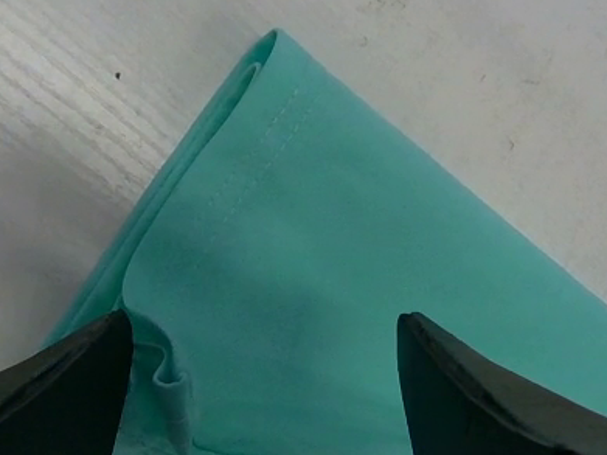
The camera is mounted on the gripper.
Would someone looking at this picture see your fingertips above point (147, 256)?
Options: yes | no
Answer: no
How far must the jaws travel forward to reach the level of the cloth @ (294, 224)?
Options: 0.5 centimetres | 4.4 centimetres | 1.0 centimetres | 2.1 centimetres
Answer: 4.4 centimetres
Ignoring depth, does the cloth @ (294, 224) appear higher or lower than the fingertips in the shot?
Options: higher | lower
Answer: higher
